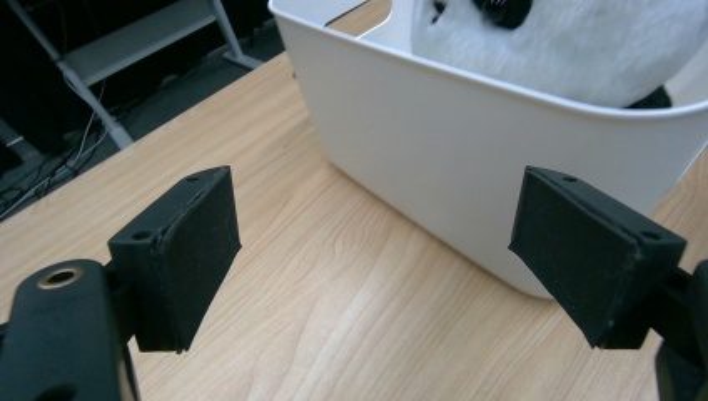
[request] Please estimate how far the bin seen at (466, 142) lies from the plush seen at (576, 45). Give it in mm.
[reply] Around 60 millimeters.
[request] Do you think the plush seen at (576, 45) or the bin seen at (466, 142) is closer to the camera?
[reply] The plush.
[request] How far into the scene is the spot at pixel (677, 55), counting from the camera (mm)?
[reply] Around 120 millimeters.
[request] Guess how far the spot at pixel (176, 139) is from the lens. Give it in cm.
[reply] Around 43 centimeters.
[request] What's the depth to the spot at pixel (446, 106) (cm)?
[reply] Around 17 centimeters.
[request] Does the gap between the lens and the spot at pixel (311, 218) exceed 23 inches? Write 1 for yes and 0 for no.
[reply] 0
